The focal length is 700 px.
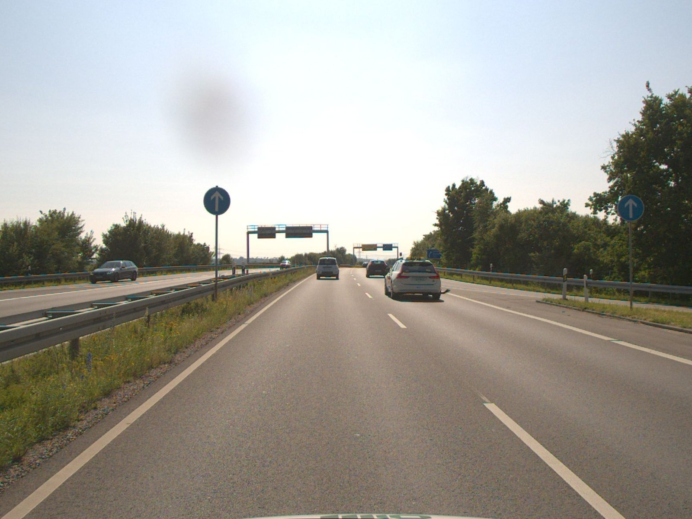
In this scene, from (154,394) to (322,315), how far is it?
1080cm

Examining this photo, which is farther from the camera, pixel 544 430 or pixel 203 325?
pixel 203 325

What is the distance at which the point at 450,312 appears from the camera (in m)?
19.4

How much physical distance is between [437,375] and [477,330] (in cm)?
574

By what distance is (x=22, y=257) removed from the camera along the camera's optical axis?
2098 inches

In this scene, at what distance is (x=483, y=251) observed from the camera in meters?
55.5

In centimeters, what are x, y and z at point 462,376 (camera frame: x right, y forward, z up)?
(150, 904, -144)

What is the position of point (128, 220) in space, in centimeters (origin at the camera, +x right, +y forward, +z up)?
(-2367, 7577, 406)

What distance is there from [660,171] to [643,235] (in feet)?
10.1

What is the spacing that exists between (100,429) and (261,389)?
221 cm

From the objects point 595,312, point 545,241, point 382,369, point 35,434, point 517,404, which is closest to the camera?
point 35,434

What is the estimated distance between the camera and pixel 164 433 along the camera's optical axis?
6.03 m

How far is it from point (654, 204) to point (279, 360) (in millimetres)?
29698

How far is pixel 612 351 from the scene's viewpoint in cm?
1163

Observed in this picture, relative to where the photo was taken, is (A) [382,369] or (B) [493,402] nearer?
(B) [493,402]

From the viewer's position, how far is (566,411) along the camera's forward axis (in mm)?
7059

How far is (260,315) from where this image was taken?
17980 mm

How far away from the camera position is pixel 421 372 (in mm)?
9307

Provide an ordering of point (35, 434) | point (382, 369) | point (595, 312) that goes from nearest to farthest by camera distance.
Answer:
point (35, 434), point (382, 369), point (595, 312)

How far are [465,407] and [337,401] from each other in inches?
52.7

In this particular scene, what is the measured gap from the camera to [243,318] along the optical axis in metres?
17.5

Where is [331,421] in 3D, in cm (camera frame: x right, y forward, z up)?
(-14, 658, -145)

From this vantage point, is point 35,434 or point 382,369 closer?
point 35,434
